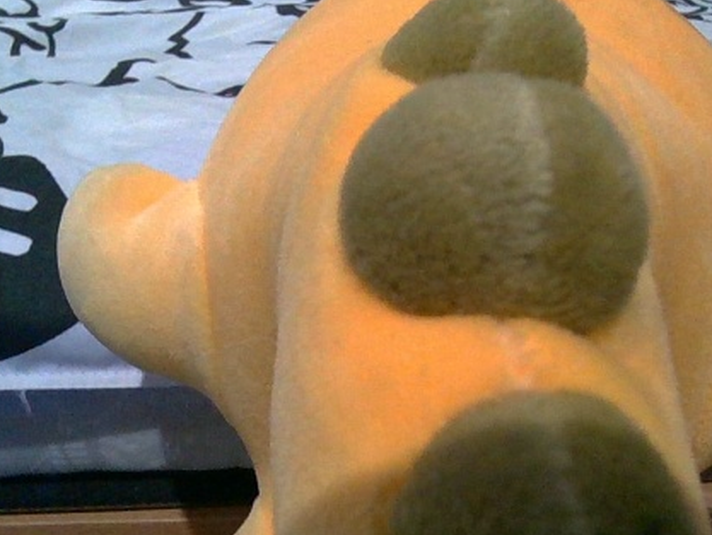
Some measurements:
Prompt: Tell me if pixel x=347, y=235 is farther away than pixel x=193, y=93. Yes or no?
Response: No

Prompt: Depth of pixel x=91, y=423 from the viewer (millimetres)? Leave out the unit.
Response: 233

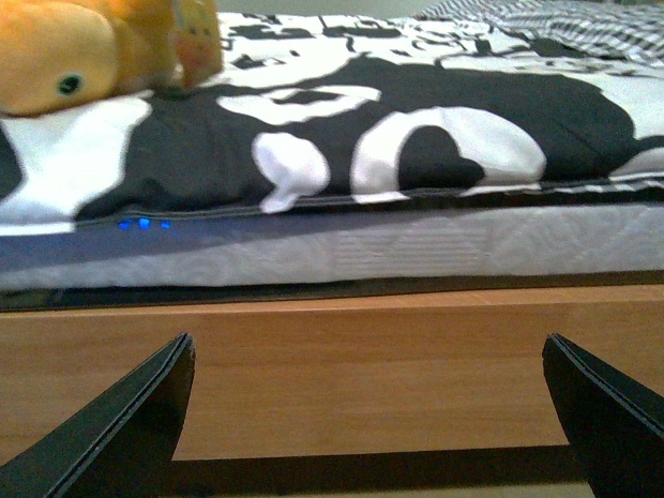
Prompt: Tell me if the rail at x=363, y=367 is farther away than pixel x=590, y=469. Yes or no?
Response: Yes

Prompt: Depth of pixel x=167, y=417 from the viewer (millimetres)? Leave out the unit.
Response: 83

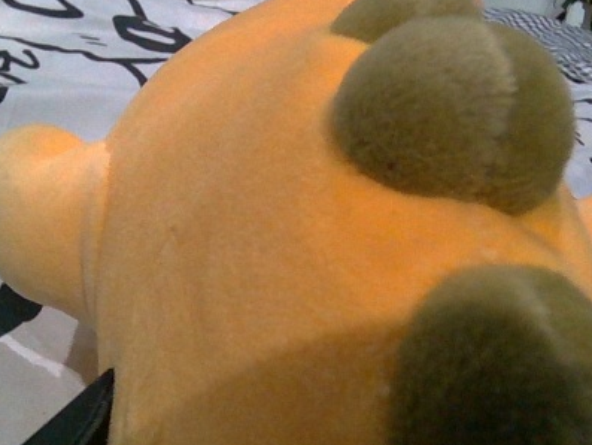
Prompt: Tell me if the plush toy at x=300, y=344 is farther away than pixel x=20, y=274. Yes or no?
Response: No

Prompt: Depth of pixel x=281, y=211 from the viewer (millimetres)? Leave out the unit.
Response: 69

